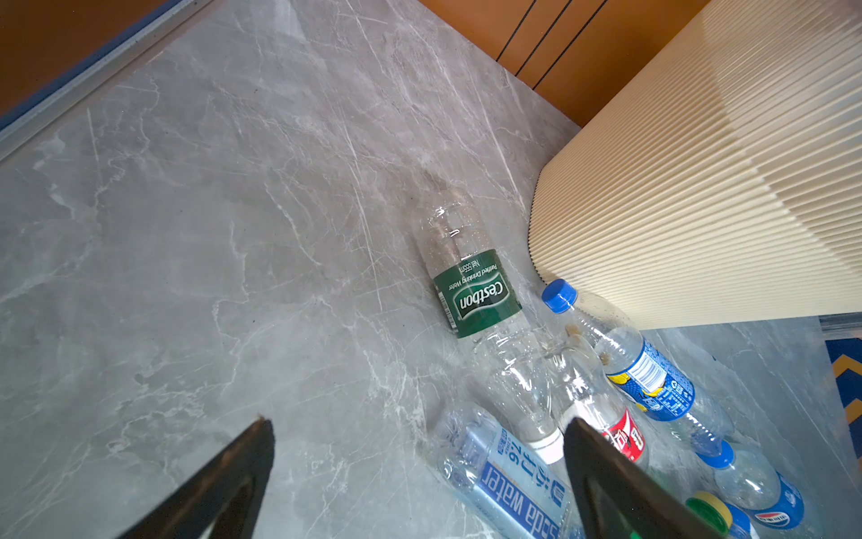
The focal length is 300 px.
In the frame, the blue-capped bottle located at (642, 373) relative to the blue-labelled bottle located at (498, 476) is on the right.
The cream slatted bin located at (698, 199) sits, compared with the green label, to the right in the photo.
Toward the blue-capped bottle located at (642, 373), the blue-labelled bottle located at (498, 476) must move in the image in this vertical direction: up.
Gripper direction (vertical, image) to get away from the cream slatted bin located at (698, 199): down.
